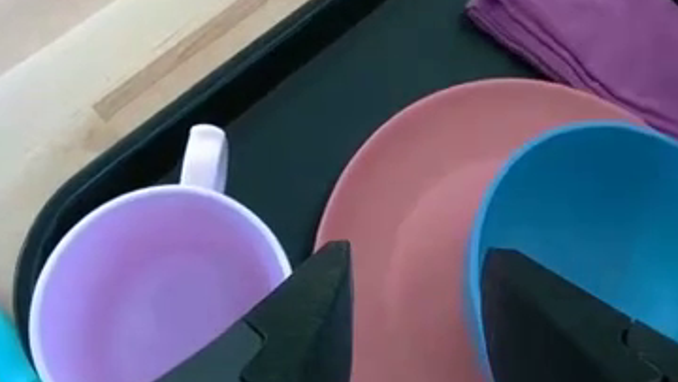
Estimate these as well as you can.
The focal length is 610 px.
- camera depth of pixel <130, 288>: 27.6 cm.
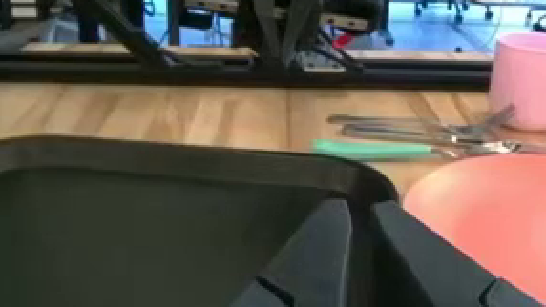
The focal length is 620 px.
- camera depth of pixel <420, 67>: 80.5 cm.
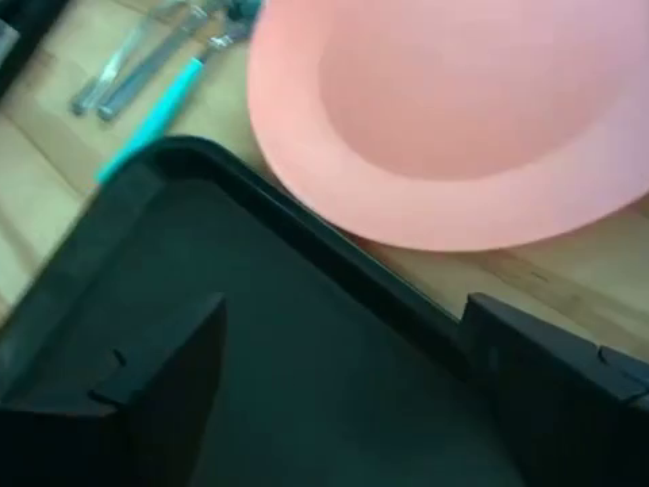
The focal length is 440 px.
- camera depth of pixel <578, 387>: 7.0 cm.
